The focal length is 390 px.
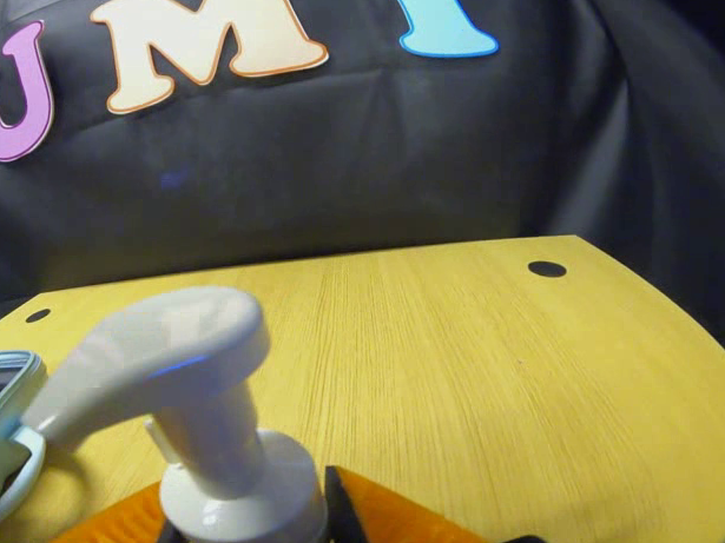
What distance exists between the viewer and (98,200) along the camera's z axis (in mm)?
539

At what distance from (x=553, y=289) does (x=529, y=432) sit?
257mm

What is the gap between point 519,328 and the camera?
362 millimetres

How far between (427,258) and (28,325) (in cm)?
70.0

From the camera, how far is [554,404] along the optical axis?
253 mm

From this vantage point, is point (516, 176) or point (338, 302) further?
point (516, 176)

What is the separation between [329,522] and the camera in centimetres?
10.3

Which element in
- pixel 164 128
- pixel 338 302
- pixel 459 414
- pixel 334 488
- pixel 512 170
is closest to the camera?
pixel 334 488

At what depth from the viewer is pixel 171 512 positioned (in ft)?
0.245

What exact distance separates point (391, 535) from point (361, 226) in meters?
0.548

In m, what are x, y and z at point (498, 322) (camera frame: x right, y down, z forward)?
(0.145, 0.055, 0.378)

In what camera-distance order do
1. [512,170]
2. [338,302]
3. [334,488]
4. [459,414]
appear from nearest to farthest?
[334,488] < [459,414] < [338,302] < [512,170]

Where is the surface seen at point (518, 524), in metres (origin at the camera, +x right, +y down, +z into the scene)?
(0.106, 0.155, 0.159)

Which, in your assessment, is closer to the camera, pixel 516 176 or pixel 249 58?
pixel 249 58

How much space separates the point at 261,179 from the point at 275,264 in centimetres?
15.9

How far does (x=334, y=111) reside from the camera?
53.1 centimetres

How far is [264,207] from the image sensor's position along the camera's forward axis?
581 mm

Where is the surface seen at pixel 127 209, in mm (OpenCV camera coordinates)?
(-393, -135, 554)

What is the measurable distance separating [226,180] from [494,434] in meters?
0.531

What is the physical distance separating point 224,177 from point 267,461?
55.4 cm

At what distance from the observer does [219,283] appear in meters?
0.554

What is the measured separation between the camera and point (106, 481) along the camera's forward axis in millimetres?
188

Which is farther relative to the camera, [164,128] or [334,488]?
[164,128]
